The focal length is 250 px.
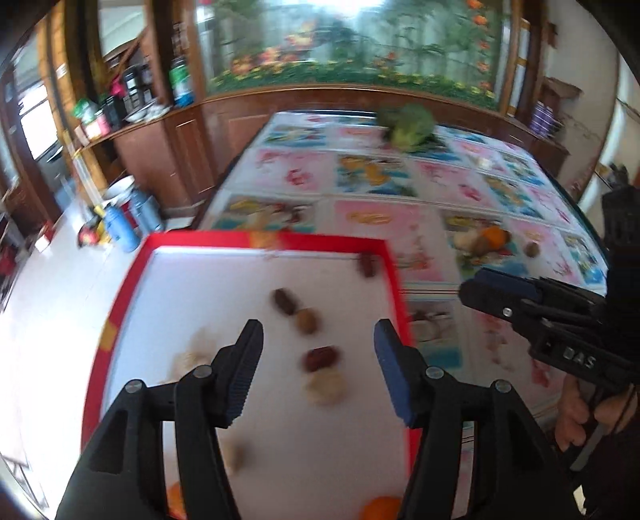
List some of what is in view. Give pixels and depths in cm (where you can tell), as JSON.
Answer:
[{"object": "orange", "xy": [381, 506]}, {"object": "red date", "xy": [321, 358], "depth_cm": 16.7}, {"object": "red-rimmed tray", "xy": [264, 240], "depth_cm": 23.3}, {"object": "pale round fruit", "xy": [326, 386], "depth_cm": 15.2}, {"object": "brown walnut-like fruit", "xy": [307, 321], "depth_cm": 18.5}]

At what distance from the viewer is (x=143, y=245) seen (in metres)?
0.216

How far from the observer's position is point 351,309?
21.0cm

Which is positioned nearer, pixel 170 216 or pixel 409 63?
pixel 409 63

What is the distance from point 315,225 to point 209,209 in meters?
0.143

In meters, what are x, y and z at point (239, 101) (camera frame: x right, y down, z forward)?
(-0.408, -0.855, 1.042)

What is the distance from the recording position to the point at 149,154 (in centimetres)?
107.9

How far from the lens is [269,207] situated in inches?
12.16

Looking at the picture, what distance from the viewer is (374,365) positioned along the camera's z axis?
0.582 feet

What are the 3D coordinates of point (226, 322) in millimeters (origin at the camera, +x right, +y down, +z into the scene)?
(-78, 50, 198)

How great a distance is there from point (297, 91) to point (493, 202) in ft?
3.575

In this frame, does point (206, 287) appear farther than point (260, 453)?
Yes

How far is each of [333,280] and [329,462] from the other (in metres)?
0.158

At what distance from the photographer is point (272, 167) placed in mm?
373

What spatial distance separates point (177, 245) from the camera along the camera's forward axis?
9.51 inches

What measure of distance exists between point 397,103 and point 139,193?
1557 millimetres

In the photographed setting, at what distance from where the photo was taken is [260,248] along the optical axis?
0.791 ft
